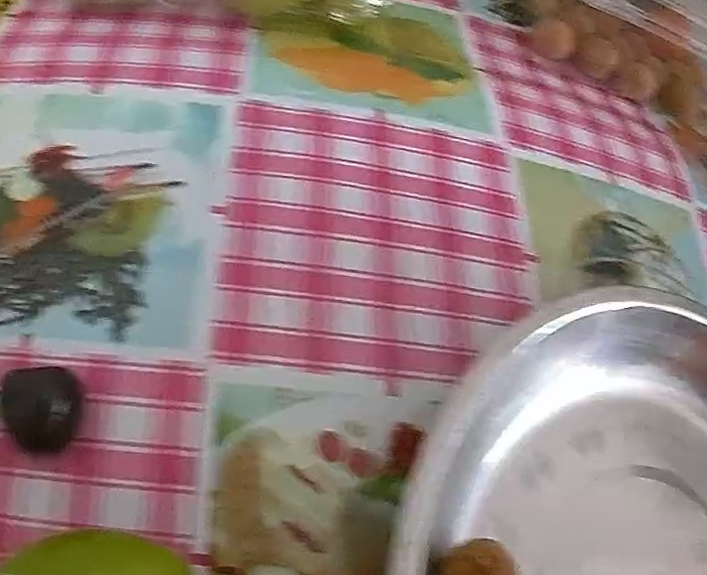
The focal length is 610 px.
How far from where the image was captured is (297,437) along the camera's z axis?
18.8cm

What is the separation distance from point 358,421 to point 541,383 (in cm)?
6.7

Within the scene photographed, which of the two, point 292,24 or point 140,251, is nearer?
point 140,251

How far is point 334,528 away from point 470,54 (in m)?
0.265

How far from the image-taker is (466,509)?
0.605 ft

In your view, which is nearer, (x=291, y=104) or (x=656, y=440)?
(x=656, y=440)

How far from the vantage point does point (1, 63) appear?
0.788ft

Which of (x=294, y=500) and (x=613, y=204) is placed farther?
(x=613, y=204)

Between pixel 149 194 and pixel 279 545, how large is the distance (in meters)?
0.137

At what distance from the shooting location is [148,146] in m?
0.233

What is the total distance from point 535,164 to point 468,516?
0.568 ft

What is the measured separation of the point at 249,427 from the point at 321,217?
0.288ft

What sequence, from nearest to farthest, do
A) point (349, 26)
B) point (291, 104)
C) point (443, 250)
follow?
1. point (443, 250)
2. point (291, 104)
3. point (349, 26)

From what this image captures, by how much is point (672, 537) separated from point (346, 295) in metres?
0.161

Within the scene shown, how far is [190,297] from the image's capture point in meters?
0.204

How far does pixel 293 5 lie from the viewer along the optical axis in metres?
0.280

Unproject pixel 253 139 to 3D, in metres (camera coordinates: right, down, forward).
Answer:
(-0.040, -0.062, 0.246)

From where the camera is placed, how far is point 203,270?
0.691ft

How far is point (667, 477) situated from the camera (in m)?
0.218

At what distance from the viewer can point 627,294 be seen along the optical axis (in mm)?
212

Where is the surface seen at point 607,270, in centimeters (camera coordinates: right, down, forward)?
(11.6, -1.1, 26.2)

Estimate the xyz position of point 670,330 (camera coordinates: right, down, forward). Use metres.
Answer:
(0.127, 0.012, 0.221)

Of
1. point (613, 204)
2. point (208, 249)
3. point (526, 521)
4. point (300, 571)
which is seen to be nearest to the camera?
point (300, 571)
